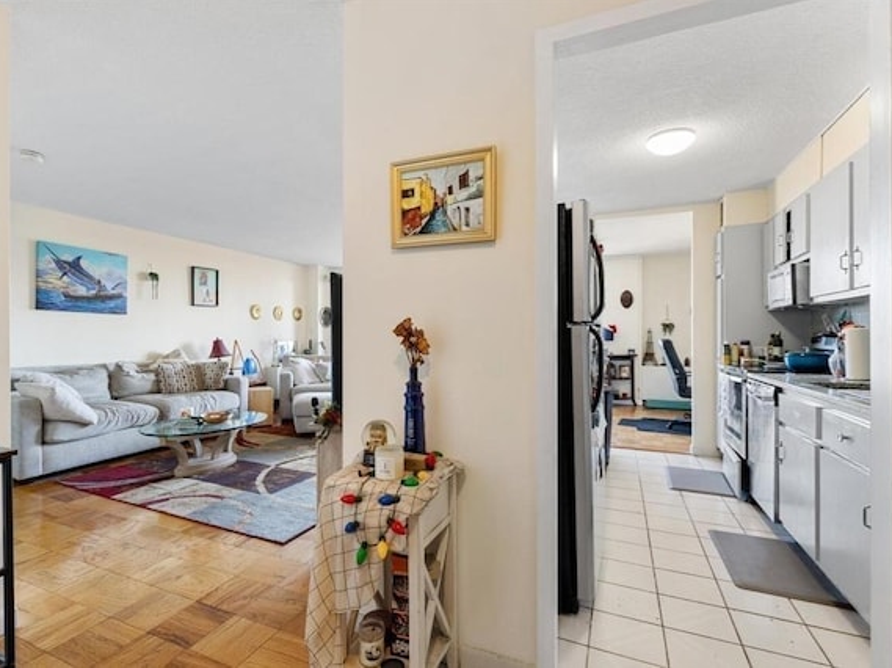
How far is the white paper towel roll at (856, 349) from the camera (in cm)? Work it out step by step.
Opposite edges: (855, 325), (857, 380)
Physical size ≈ 25.9 cm
Size in the image = sqrt((857 - 855)^2 + (380 - 325)^2) = 55 px
Focal length ≈ 460 px
Depth = focal length * physical size / size in the image = 460 * 25.9 / 55 = 216.6 cm
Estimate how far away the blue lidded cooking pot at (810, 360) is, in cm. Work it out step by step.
Opposite edges: (784, 361), (828, 362)
Physical size ≈ 27.1 cm
Size in the image = sqrt((828 - 784)^2 + (362 - 361)^2) = 44 px
Depth = focal length * physical size / size in the image = 460 * 27.1 / 44 = 283.3 cm
